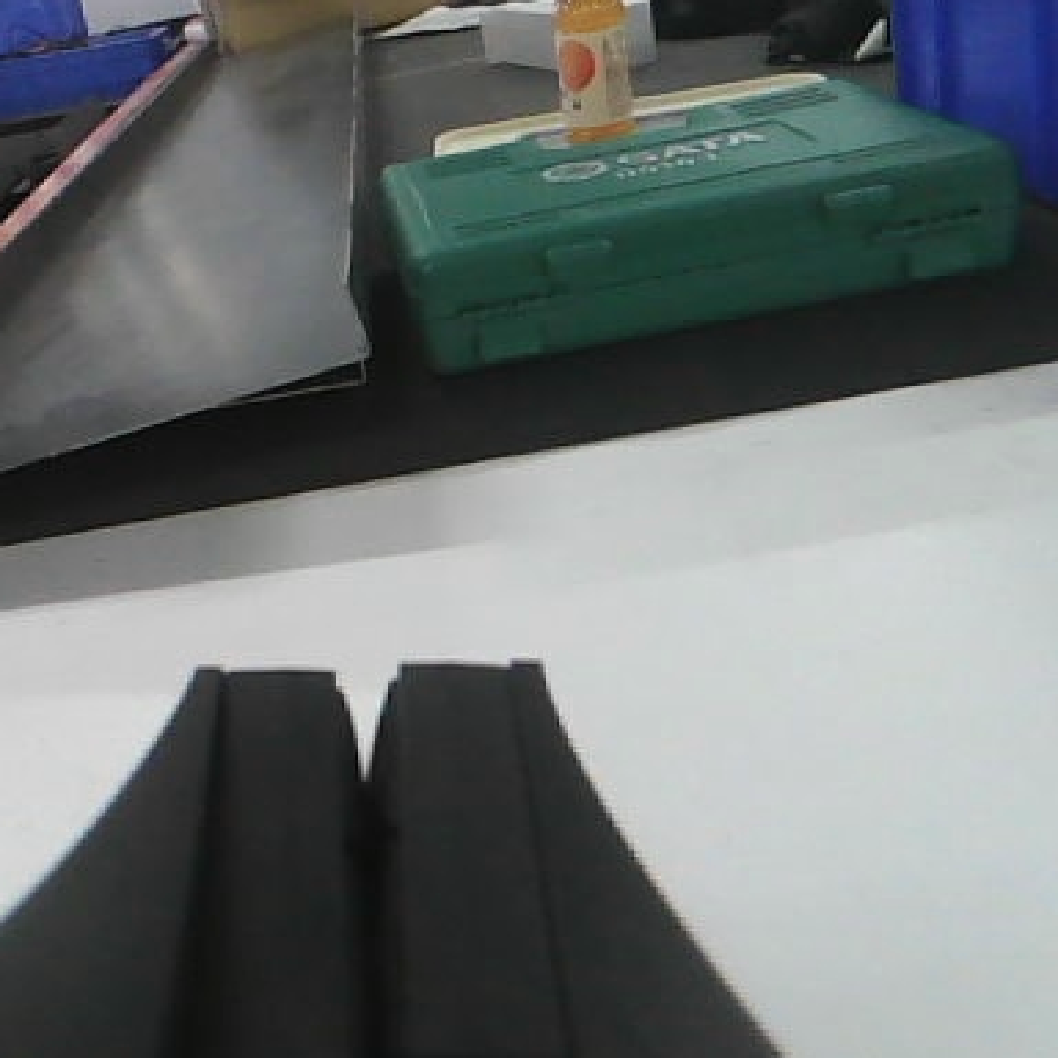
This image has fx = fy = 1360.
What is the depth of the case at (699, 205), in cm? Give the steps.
True size ≈ 33.8 cm
Edge pixels: (399, 263), (1003, 148)
Apparent size = √((1003 - 399)² + (263 - 148)²) = 615 px
Depth = focal length · true size / apparent size = 1360 · 33.8 / 615 = 74.7 cm
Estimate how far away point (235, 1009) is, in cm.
8.1
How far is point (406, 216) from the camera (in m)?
0.853
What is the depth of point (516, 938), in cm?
8.4
